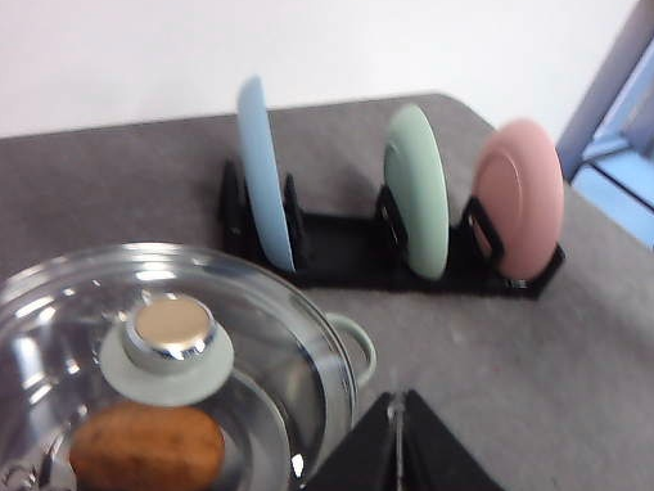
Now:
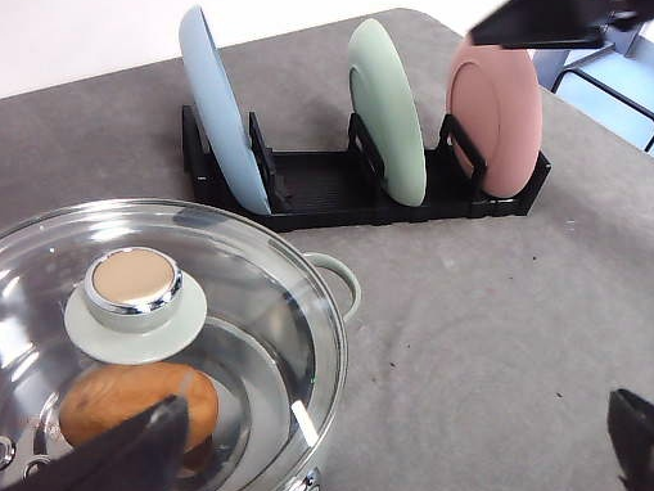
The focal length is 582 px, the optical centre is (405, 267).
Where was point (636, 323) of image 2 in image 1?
[636, 420]
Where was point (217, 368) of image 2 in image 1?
[226, 418]
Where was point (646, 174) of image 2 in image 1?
out of view
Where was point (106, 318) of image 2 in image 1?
[140, 359]
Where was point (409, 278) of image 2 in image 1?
[418, 348]
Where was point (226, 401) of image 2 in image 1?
[230, 451]
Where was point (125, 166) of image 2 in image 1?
[162, 209]
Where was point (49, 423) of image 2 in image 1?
[58, 451]
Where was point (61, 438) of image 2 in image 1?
[68, 467]
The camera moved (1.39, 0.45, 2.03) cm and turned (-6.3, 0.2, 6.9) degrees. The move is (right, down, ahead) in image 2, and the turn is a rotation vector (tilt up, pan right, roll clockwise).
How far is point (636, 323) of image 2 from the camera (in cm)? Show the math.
In image 1: (636, 420)
Lens distortion: small
With the camera's turn undone = (636, 420) rotated by (6.3, -0.2, -6.9) degrees = (642, 325)
Disparity in x = 642 - 636 = 6 px, too small to triangulate
Estimated depth ≈ 66.9 cm
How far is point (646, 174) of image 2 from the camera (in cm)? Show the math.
In image 1: out of view, so can't triangulate
Estimated depth ≈ 91.4 cm
